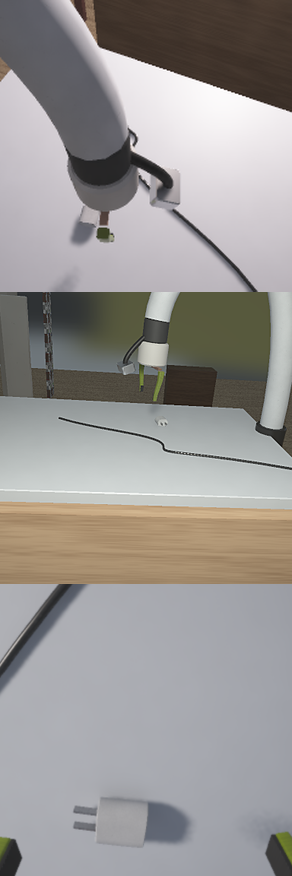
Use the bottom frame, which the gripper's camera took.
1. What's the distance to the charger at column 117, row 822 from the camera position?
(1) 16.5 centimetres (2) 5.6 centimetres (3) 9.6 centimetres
1
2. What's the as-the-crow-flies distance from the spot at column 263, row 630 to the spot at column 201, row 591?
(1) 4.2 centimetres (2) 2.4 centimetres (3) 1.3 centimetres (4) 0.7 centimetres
1
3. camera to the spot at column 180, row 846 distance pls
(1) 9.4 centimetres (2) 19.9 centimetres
2
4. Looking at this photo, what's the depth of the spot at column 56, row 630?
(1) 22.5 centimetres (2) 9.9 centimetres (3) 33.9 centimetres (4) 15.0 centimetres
4
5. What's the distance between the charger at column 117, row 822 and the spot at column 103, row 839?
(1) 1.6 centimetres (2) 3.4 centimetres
1
